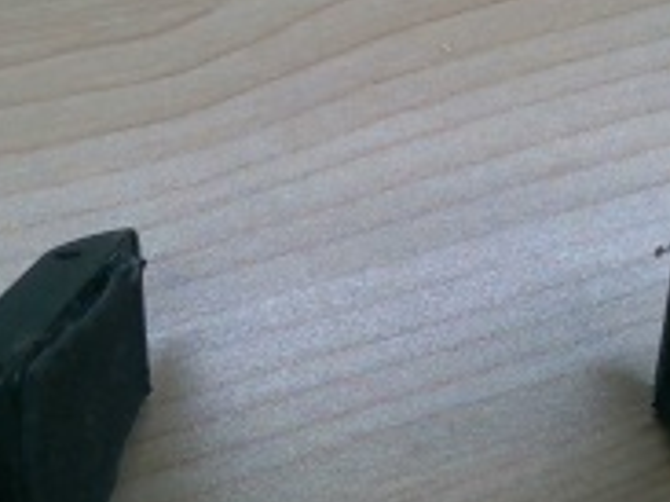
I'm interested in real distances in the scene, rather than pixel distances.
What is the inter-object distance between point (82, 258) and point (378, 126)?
0.193ft

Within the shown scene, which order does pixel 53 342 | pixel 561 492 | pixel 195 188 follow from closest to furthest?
pixel 53 342, pixel 561 492, pixel 195 188

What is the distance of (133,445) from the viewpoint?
10.3cm

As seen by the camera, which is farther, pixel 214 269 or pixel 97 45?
pixel 97 45

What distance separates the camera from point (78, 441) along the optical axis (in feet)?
0.242

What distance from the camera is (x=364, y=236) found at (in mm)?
118

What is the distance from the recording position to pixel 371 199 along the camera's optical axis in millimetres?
121

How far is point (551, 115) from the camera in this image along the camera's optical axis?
0.129 meters

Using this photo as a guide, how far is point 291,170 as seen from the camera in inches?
4.86

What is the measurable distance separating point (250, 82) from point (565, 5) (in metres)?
0.058

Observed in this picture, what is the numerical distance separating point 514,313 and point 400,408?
21mm

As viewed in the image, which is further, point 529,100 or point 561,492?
point 529,100

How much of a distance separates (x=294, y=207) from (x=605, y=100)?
55mm

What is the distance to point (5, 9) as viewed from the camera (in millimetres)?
139

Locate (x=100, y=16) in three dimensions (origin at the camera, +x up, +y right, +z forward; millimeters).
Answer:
(41, -41, 138)

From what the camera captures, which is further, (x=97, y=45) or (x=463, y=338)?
(x=97, y=45)

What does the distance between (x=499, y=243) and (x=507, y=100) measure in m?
0.027

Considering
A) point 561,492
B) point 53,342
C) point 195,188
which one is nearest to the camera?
point 53,342

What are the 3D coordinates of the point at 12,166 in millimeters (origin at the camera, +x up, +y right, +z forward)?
(13, -50, 123)

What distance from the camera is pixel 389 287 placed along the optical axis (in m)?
0.114

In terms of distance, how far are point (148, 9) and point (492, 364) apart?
0.280 ft

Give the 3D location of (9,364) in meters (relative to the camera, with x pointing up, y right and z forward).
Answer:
(-0.009, -0.026, 0.064)

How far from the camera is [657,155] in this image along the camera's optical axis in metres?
0.125
